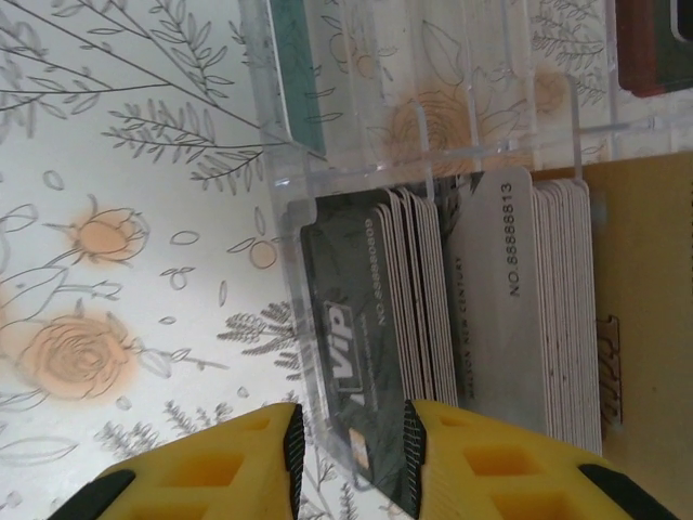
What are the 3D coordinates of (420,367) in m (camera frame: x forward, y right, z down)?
(0.104, 0.018, 0.027)

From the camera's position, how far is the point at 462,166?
16.6cm

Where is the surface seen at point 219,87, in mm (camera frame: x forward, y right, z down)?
(135, -42, -55)

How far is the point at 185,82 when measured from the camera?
132mm

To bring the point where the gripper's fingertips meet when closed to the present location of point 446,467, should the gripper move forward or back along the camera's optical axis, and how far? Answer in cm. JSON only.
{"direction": "back", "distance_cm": 3.0}

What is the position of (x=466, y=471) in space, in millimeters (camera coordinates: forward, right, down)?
(63, 17, 32)

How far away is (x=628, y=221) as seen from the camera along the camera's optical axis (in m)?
0.09

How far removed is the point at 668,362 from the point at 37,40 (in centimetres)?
17.8

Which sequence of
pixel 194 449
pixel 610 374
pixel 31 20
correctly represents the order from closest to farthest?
pixel 194 449, pixel 610 374, pixel 31 20

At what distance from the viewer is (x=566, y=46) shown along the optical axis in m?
0.18

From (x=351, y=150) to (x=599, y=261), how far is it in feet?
0.29

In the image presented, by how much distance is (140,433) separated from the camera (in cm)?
13.8

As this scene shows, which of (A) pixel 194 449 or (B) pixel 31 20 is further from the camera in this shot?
(B) pixel 31 20

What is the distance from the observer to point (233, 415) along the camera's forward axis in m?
0.15

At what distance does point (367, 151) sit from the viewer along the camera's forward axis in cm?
15.3

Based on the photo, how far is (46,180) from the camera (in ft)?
0.40

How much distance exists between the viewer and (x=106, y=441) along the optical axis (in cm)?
13.5

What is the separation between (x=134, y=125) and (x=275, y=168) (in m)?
0.04

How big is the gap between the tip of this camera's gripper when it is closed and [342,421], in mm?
44

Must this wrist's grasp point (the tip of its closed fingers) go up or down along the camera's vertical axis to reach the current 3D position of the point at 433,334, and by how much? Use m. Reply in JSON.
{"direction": "up", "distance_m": 0.017}

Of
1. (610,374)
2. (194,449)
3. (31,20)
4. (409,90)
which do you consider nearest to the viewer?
(194,449)

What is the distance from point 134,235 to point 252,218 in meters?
0.04

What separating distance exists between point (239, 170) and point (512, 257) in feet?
0.30

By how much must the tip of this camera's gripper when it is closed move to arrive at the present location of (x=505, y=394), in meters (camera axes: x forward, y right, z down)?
(0.003, 0.035, -0.005)

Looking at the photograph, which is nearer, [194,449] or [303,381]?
[194,449]

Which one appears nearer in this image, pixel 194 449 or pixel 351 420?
pixel 194 449

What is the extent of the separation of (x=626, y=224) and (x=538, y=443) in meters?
0.05
